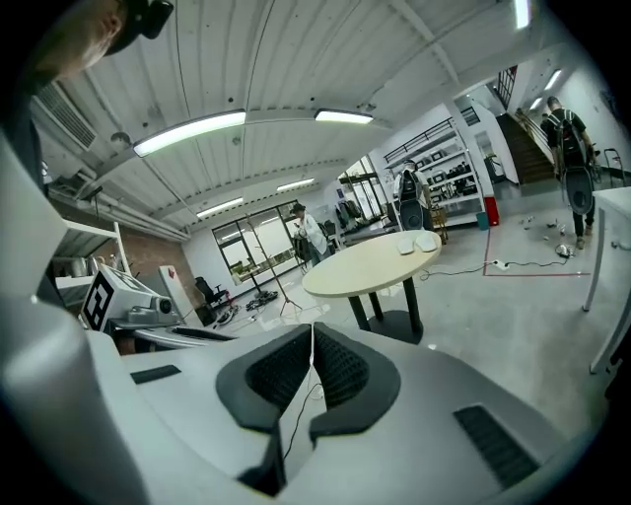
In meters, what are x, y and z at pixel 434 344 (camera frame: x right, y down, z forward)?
(0.896, 0.696, 0.804)

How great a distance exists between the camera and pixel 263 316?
2594 millimetres

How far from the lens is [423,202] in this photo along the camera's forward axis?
1706 mm

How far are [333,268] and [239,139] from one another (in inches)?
98.65

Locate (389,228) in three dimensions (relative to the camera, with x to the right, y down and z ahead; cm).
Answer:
(234.7, -66.6, 420.4)

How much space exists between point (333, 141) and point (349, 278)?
12.296 ft

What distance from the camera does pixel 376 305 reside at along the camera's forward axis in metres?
1.321

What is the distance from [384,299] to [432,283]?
613mm

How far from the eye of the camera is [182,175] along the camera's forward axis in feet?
6.441

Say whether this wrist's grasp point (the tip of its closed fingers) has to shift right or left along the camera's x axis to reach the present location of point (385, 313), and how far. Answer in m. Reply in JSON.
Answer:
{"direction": "right", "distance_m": 0.768}

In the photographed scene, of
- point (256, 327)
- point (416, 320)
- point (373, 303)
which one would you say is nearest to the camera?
point (416, 320)

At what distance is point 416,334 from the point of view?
96.4 cm

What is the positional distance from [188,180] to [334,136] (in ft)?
10.666

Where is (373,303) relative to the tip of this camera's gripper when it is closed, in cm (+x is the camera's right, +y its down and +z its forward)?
(58.6, 45.5, 121.8)

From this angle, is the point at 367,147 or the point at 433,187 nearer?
the point at 433,187

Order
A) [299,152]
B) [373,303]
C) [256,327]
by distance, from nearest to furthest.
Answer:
1. [373,303]
2. [256,327]
3. [299,152]

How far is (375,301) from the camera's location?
4.305ft

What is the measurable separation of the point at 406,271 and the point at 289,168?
13.481 ft

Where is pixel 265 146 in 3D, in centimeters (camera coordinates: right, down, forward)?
(-89.6, -198.7, 244.9)

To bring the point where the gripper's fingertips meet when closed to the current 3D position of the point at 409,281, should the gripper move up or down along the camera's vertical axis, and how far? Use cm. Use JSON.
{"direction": "down", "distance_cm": 16.3}

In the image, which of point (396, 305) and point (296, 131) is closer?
point (396, 305)

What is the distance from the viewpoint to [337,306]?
2056 millimetres

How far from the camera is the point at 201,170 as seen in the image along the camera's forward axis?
215.4 centimetres

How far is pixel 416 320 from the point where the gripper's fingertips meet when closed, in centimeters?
128.8

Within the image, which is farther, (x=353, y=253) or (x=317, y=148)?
(x=317, y=148)

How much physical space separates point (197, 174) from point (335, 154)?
3.622 metres

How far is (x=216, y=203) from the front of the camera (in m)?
3.787
